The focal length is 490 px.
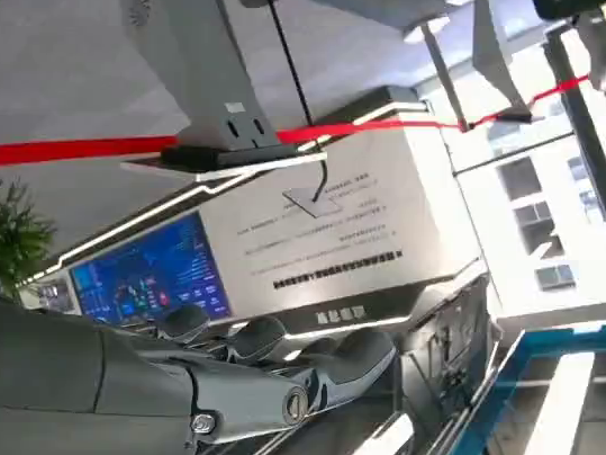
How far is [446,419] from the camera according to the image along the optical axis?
3.011 metres

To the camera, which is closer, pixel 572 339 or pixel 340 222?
pixel 572 339

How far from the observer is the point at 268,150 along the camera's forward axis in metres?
1.272

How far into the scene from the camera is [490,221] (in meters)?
5.608

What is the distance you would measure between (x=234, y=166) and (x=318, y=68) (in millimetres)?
2918

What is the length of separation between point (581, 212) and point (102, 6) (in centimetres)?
487.1

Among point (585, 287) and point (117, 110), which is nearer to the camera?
point (117, 110)

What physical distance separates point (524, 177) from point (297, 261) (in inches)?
103.18

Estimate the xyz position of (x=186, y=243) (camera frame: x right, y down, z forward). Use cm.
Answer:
(-160.9, 22.4, 653.8)

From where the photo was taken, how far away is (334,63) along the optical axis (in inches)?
151.69

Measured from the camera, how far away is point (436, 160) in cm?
544.0

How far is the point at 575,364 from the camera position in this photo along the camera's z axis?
131.03 inches

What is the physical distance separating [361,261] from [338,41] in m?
2.701

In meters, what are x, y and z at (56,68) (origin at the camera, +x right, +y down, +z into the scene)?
(-1.286, -0.834, 2.404)

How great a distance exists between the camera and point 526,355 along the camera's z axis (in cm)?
382.4

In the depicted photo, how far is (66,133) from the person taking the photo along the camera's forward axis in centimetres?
330.0

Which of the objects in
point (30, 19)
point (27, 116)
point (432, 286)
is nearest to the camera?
point (30, 19)

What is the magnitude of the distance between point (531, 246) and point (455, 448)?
3.139 m

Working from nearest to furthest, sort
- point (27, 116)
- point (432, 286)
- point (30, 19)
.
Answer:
1. point (30, 19)
2. point (27, 116)
3. point (432, 286)

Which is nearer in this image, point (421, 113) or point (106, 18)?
point (106, 18)

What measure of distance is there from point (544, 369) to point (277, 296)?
3.191 metres

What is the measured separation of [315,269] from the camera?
583.6 cm

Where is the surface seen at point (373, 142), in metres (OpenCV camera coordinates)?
(0.724, -0.889, 5.213)
